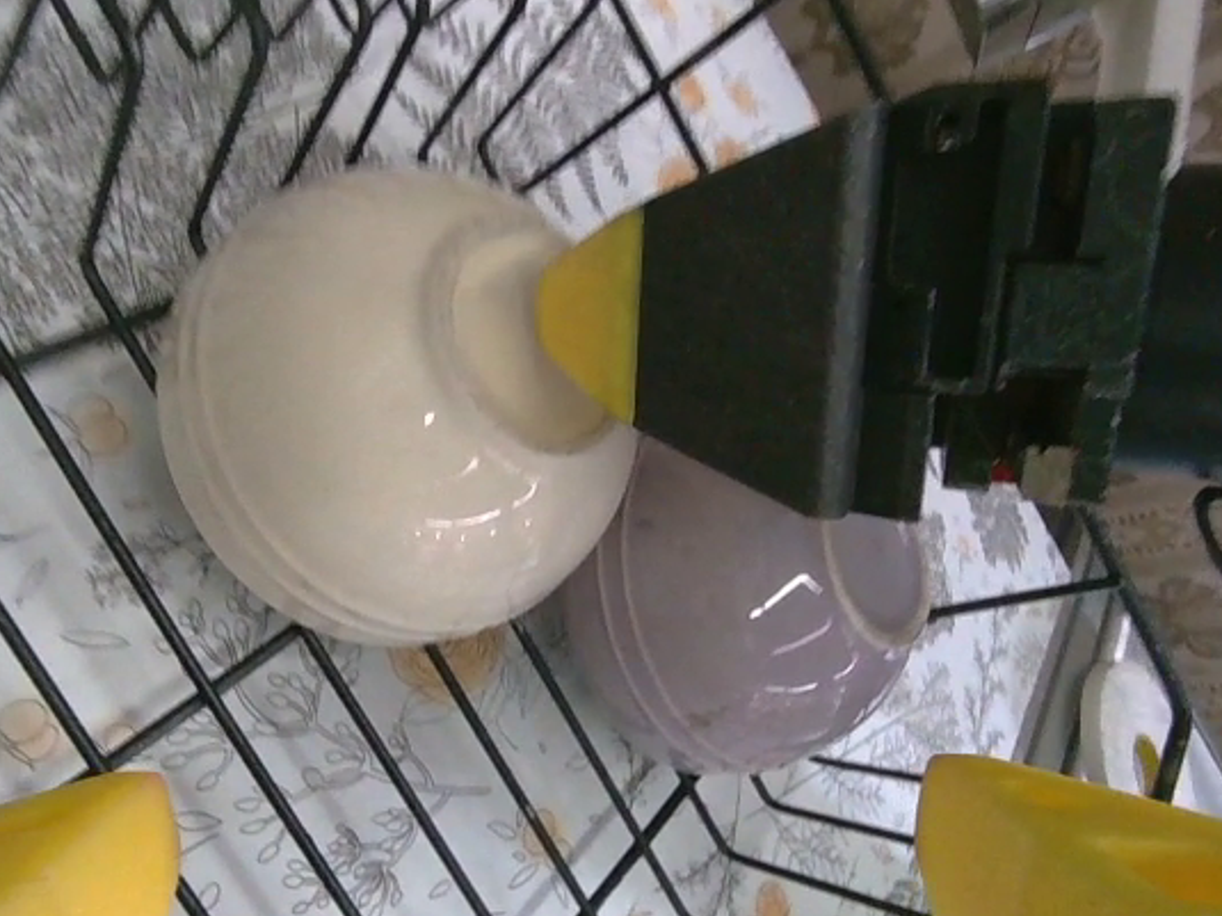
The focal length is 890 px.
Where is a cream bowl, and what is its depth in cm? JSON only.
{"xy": [387, 458], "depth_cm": 16.3}
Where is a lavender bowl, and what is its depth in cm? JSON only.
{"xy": [741, 629], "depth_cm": 21.8}
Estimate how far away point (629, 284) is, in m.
0.14
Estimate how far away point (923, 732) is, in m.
0.39
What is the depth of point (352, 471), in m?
0.16
